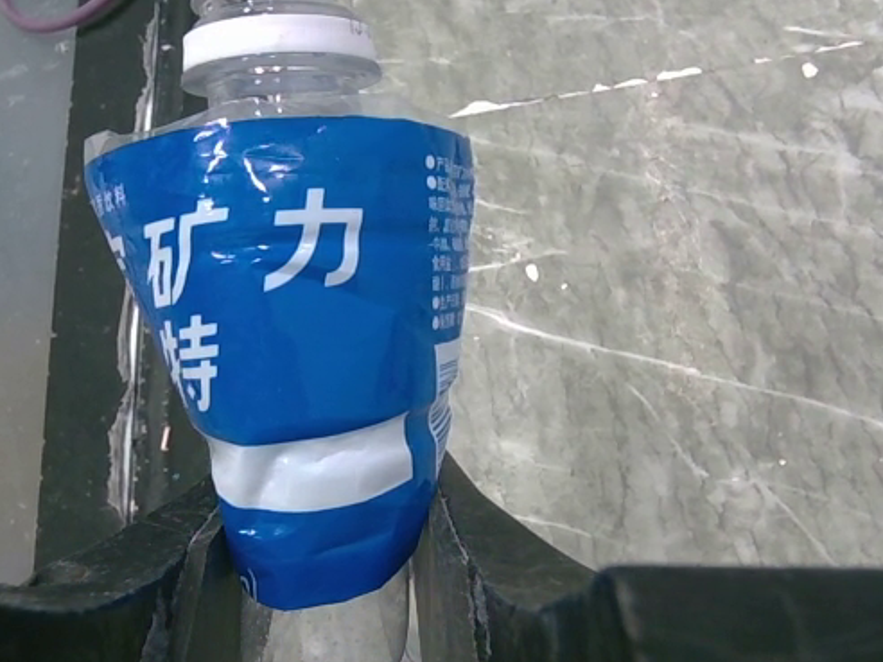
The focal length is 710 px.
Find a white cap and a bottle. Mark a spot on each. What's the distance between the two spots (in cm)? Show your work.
White cap: at (266, 33), depth ≈ 9.9 cm
Bottle: at (289, 223), depth ≈ 8.7 cm
Difference in the image plane ≈ 3.0 cm
Depth difference = 9.9 − 8.7 = 1.2 cm
Straight-line distance = √(difference in the image plane² + depth difference²) = √(3.0² + 1.2²) = 3.2 cm
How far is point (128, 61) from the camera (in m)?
0.402
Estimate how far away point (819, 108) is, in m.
0.291
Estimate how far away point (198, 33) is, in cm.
10.3
